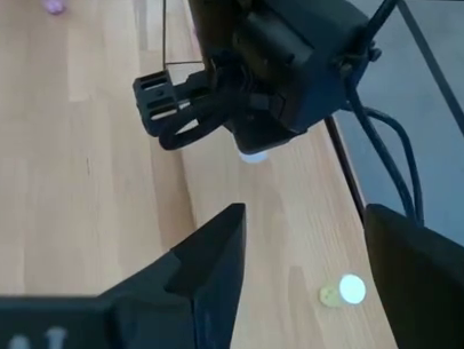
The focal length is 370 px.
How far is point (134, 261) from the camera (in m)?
0.413
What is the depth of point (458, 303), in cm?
6.2
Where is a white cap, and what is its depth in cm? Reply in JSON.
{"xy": [353, 291], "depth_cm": 34.8}
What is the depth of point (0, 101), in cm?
45.8
